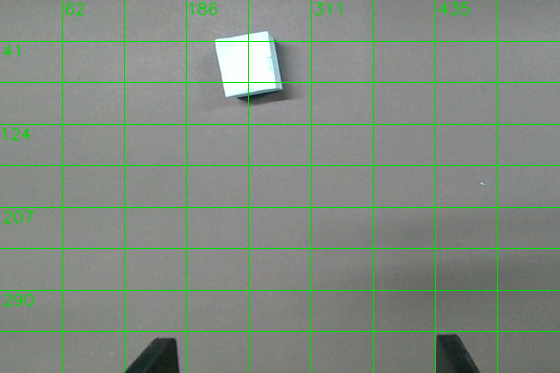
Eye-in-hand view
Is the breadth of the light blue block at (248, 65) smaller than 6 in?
Yes.

